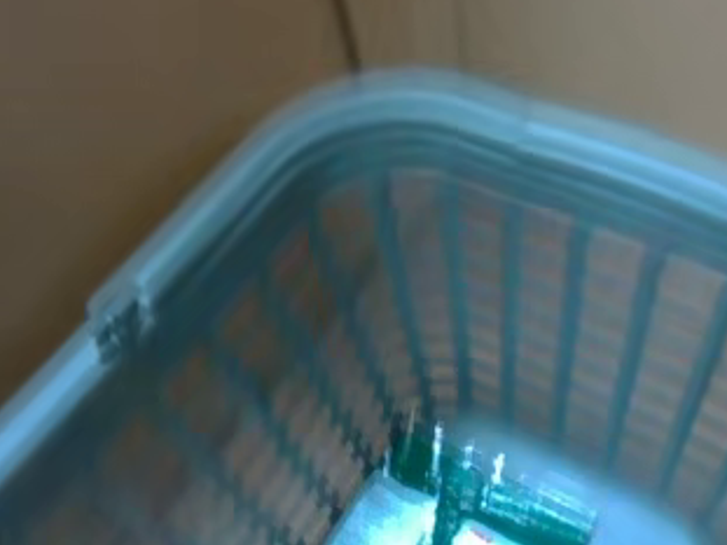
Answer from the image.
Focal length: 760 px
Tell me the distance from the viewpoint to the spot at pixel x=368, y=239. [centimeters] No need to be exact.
It's roughly 37cm from the lens.
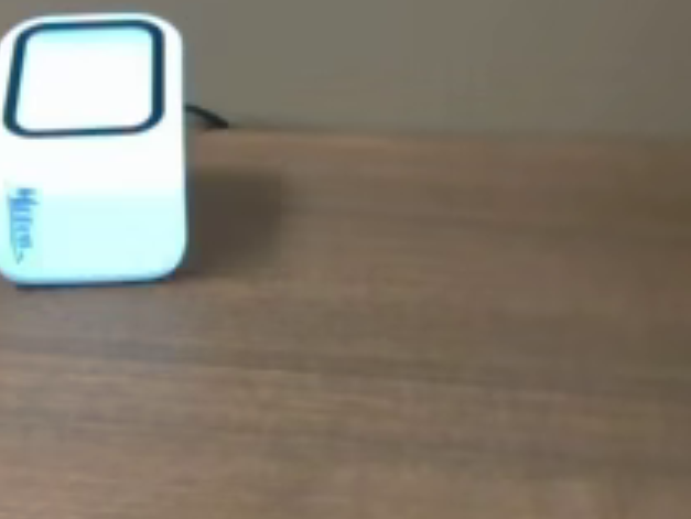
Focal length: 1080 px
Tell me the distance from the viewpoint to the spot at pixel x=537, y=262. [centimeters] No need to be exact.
It's roughly 50cm from the lens.
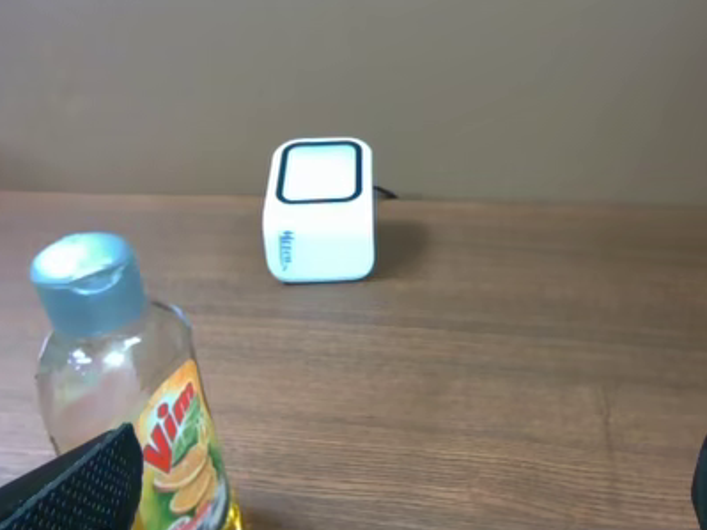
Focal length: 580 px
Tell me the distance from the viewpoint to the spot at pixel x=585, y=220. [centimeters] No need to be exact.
It's roughly 55cm from the lens.
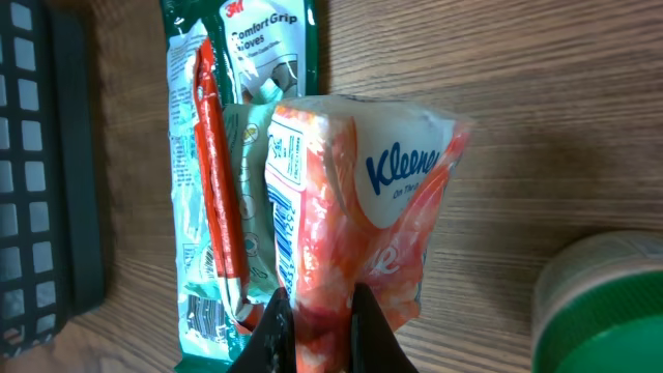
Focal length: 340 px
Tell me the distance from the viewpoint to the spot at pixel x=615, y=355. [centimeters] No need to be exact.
It's roughly 7cm from the lens.
